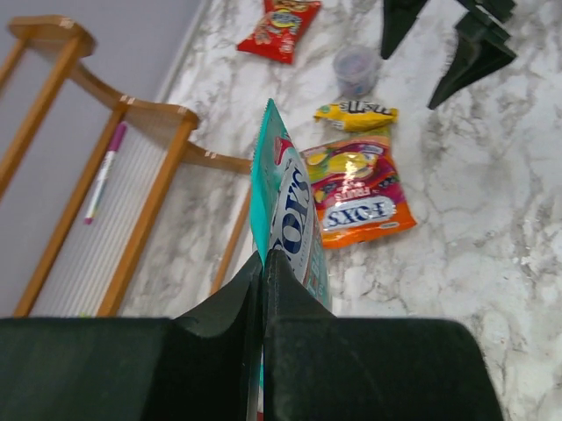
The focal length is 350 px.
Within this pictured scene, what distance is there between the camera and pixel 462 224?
433 mm

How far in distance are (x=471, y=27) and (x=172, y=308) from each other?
0.504m

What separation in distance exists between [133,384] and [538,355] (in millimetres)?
462

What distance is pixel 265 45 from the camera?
1.968 ft

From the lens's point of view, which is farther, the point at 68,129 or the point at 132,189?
the point at 68,129

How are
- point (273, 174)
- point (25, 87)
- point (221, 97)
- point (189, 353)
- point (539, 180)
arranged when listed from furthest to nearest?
point (221, 97)
point (539, 180)
point (25, 87)
point (273, 174)
point (189, 353)

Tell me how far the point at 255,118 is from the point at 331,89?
5.37 inches

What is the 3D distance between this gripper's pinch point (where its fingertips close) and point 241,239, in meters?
0.386

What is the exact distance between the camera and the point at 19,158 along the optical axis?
0.303 metres

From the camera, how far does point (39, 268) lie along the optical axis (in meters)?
0.431

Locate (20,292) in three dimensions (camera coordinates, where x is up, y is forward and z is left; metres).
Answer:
(-0.100, 0.439, 0.340)

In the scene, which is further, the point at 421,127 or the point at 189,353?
the point at 421,127

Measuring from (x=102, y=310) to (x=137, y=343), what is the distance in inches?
15.93

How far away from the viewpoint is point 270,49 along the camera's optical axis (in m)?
0.599

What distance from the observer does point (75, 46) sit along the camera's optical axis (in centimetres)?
32.4

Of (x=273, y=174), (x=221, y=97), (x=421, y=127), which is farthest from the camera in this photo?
(x=221, y=97)

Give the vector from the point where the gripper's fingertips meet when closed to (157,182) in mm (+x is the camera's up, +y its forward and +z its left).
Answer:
(57, 261, 144)

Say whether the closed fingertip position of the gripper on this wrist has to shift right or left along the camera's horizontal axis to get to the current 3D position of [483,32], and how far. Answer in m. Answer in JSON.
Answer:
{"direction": "right", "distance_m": 0.144}

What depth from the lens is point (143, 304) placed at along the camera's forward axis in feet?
1.806

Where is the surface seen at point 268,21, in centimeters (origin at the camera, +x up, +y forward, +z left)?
(34.3, 60.5, 2.8)

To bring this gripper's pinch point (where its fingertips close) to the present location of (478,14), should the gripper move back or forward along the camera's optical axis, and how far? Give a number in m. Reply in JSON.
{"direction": "forward", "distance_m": 0.078}

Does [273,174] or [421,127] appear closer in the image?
[273,174]

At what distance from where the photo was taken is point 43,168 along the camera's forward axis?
1.632ft

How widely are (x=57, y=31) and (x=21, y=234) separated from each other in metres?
0.276

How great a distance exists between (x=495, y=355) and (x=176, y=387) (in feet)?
1.461

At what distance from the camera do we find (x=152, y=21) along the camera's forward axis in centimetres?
66.1

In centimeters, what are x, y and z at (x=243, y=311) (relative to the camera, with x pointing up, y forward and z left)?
(-2.3, 8.2, 1.0)
